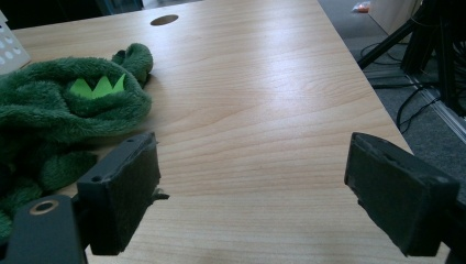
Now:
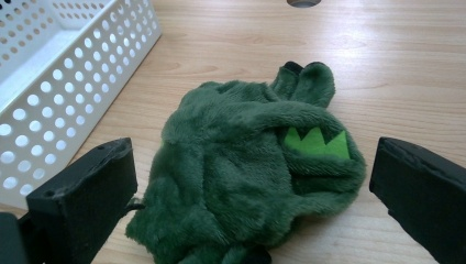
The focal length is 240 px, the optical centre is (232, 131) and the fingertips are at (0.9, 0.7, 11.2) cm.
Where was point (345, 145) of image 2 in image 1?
[122, 82]
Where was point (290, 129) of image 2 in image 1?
[78, 80]
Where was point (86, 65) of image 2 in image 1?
out of view
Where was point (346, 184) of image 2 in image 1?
[120, 111]
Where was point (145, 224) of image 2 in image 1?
out of view
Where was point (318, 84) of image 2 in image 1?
[131, 56]
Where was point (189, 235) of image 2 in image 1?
out of view
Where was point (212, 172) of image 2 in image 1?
out of view
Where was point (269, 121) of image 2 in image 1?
[43, 69]
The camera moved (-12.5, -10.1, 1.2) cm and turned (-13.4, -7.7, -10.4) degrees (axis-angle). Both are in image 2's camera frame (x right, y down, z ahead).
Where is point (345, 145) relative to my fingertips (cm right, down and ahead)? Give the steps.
Same point in image 1: (122, 82)
Lens distortion: small
Corrected for the turn = (122, 82) rotated by (13.4, 7.7, 10.4) degrees = (167, 6)
Shift in x = 167 - 345 = -178 px
Pixels from centre = 167 - 232 = -65 px
Depth = (focal length * move right - pixels from centre * move ahead) / shift = (240 * (-12.5) - (-65) * 1.2) / (-178) = (-3000 - (-78)) / (-178) = -2922 / (-178) = 16.4 cm
Right of the camera = (x - centre x) * depth / focal length = (345 - 232) * 16.4 / 240 = 7.7 cm
Down from the camera = (y - centre y) * depth / focal length = (145 - 131) * 16.4 / 240 = 1.0 cm
From the fingertips = (right, down, depth) - fingertips = (7.7, 1.0, 16.4) - (0.9, 0.7, 11.2) = (6.8, 0.3, 5.2) cm
Between the fingers? no
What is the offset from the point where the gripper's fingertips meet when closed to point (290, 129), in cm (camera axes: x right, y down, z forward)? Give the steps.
Same point in image 1: (78, 80)
Lens distortion: small
Corrected for the turn = (78, 80) rotated by (13.4, 7.7, 10.4) degrees = (125, -2)
Shift in x = 125 - 290 = -165 px
Pixels from centre = 125 - 232 = -107 px
Depth = (focal length * move right - pixels from centre * move ahead) / shift = (240 * (-12.5) - (-107) * 1.2) / (-165) = (-3000 - (-128.4)) / (-165) = -2871.6 / (-165) = 17.4 cm
Right of the camera = (x - centre x) * depth / focal length = (290 - 232) * 17.4 / 240 = 4.2 cm
Down from the camera = (y - centre y) * depth / focal length = (129 - 131) * 17.4 / 240 = -0.1 cm
From the fingertips = (right, down, depth) - fingertips = (4.2, -0.1, 17.4) - (0.9, 0.7, 11.2) = (3.3, -0.8, 6.2) cm
Between the fingers? no
